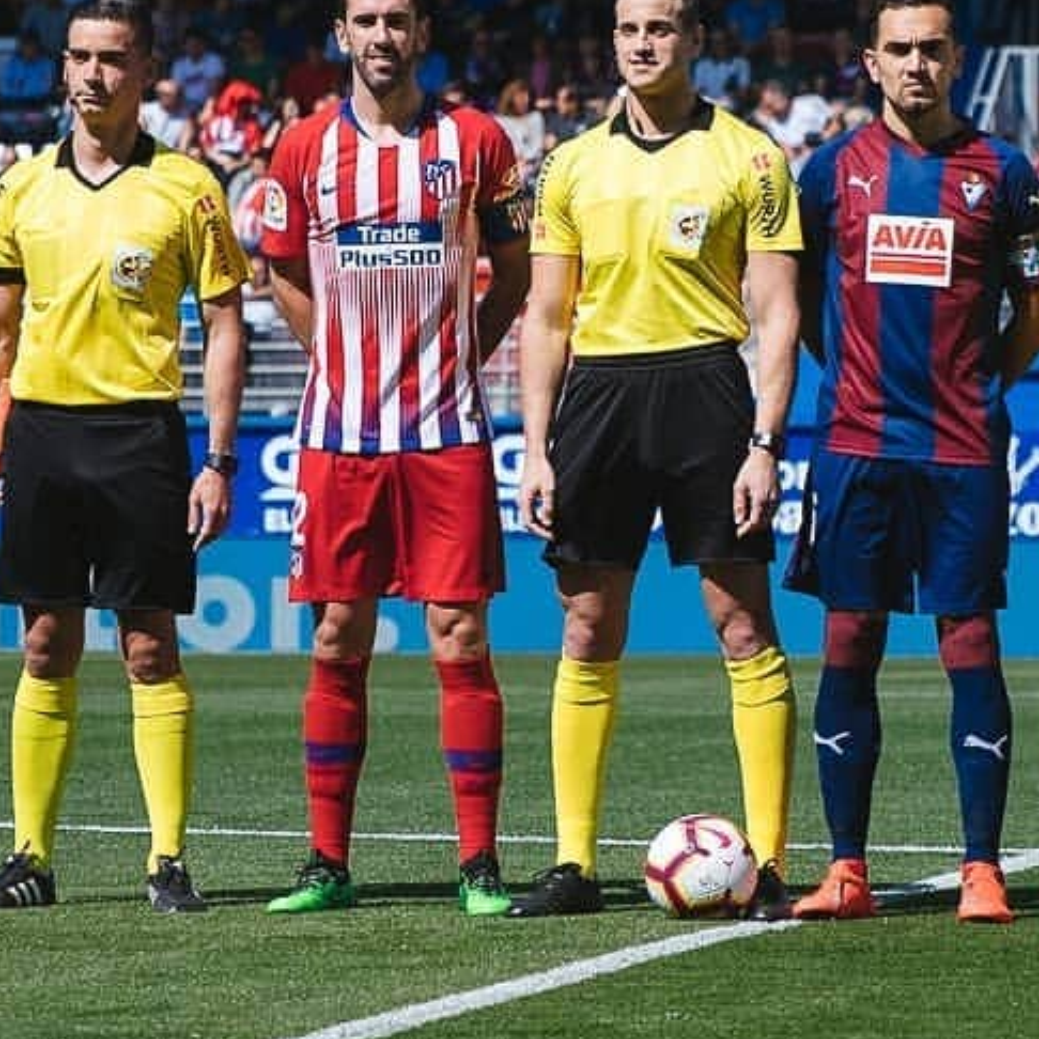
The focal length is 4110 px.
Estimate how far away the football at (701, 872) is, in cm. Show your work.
Opposite edges: (643, 867), (758, 867)
True span ≈ 26.6 cm
Span in the image = 758 - 643 = 115 px
Depth = focal length × true span / span in the image = 4110 × 26.6 / 115 = 950.7 cm
